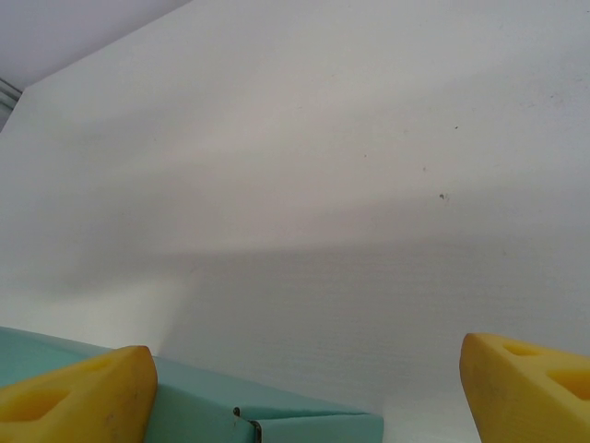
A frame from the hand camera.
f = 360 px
the point at 95,305 depth from viewpoint	28.2 cm
nearer item, the point at 243,59 vs the point at 365,321	the point at 365,321
the point at 471,293 depth value	16.2 cm
